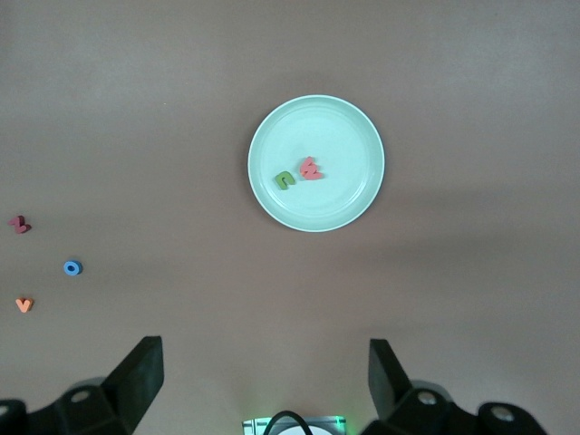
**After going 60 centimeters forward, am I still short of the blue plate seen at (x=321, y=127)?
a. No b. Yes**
a

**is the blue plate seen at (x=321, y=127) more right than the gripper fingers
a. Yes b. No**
a

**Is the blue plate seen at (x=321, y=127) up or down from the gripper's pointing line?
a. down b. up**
b

